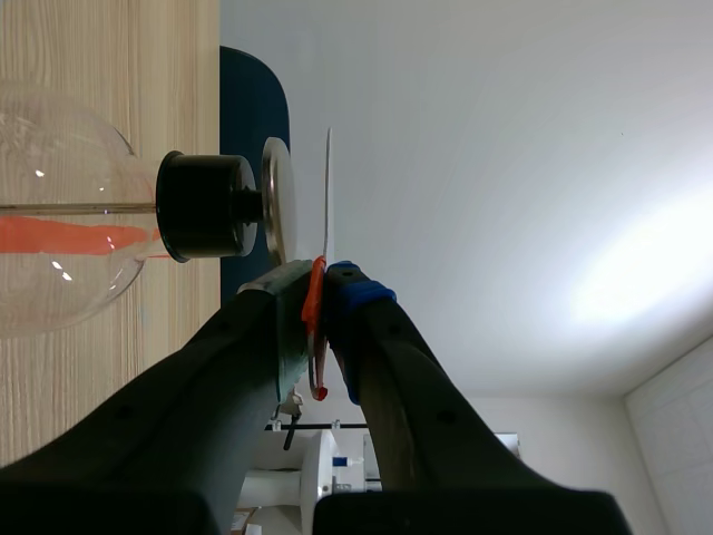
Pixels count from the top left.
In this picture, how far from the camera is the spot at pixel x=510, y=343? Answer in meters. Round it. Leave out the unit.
1.97
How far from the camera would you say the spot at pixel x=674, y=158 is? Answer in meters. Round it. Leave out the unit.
1.17
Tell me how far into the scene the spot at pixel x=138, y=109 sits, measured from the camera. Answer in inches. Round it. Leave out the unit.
14
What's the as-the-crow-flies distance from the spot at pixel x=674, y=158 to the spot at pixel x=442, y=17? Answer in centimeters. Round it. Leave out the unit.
77
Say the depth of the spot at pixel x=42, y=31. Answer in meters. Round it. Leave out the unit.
0.24
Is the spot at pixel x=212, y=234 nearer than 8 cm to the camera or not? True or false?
False.
